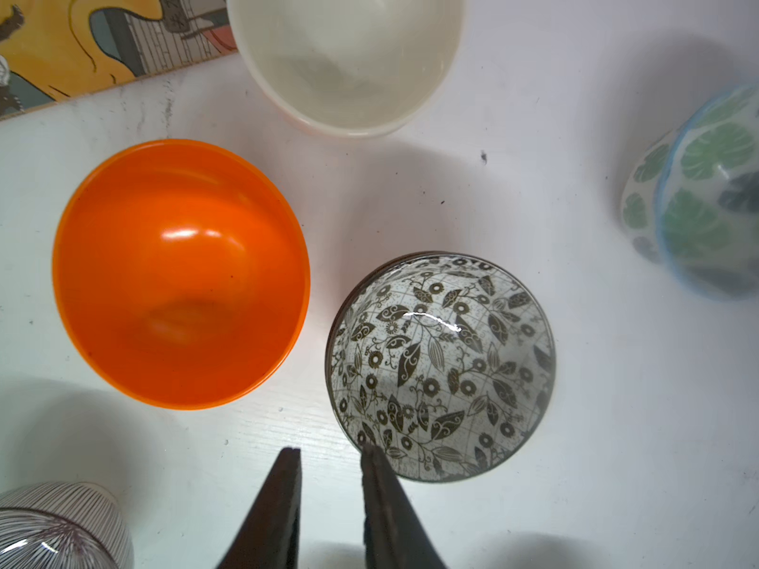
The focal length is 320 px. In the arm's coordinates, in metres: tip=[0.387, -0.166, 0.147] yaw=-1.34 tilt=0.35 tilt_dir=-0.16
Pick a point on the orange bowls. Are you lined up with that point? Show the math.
Orange bowls: at (179, 275)
Where the gripper would land: (307, 326)
Error right in the picture ≈ -0.076 m
Error up in the picture ≈ 0.040 m
Picture right, in the arm's axes = (cos(yaw), sin(yaw)) = (cos(-1.34), sin(-1.34)) = (0.229, -0.973)
Picture up, in the arm's axes = (-sin(yaw), cos(yaw)) = (0.973, 0.229)
Move = error right * picture right + error up * picture up = -0.076 * (0.229, -0.973) + 0.040 * (0.973, 0.229) = (0.022, 0.083) m
Target = tip + move = (0.387, -0.166) + (0.022, 0.083) = (0.409, -0.083) m
Distance to move = sqrt(0.022^2 + 0.083^2) = 0.086 m
Lined up (within 0.02 m)? 0.086 >= 0.02, so no
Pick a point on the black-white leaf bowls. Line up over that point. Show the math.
Black-white leaf bowls: at (440, 364)
Where the gripper would land: (307, 326)
Error right in the picture ≈ 0.086 m
Error up in the picture ≈ -0.019 m
Picture right, in the arm's axes = (cos(yaw), sin(yaw)) = (cos(-1.34), sin(-1.34)) = (0.229, -0.973)
Picture up, in the arm's axes = (-sin(yaw), cos(yaw)) = (0.973, 0.229)
Move = error right * picture right + error up * picture up = 0.086 * (0.229, -0.973) + (-0.019) * (0.973, 0.229) = (0.001, -0.088) m
Target = tip + move = (0.387, -0.166) + (0.001, -0.088) = (0.388, -0.254) m
Distance to move = sqrt(0.001^2 + (-0.088)^2) = 0.088 m
Lined up to begin with (within 0.02 m)? 0.088 >= 0.02, so no
